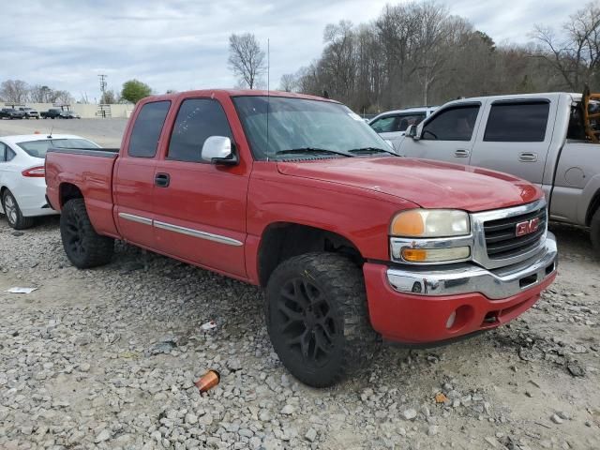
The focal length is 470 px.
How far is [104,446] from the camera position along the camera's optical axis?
243 cm

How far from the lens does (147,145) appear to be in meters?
4.14

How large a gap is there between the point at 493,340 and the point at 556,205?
257cm

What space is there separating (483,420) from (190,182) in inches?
98.3

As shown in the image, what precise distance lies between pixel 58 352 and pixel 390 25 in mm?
83691

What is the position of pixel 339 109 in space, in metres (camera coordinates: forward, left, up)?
(4.16, -0.35, 1.03)

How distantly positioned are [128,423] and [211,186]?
1613 millimetres

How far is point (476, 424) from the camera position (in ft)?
8.33

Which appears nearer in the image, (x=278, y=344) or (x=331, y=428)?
(x=331, y=428)

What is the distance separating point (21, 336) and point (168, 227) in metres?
1.40

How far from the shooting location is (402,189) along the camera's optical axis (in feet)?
8.23

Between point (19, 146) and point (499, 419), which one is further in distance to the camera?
point (19, 146)

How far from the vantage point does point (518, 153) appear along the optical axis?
5551 mm

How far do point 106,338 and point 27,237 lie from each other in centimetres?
431

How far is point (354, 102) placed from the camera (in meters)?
63.6

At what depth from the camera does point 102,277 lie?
16.4ft

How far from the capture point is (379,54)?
77688mm

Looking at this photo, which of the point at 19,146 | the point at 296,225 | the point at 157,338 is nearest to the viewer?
the point at 296,225

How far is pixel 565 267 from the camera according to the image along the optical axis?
4949 mm

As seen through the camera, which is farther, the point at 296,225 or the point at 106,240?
the point at 106,240

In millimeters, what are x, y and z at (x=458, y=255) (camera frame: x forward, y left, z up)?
(2410, -818, -157)

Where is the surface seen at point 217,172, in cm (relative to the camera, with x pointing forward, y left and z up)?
(335, 59, 38)

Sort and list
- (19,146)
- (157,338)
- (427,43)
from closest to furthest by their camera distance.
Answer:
1. (157,338)
2. (19,146)
3. (427,43)
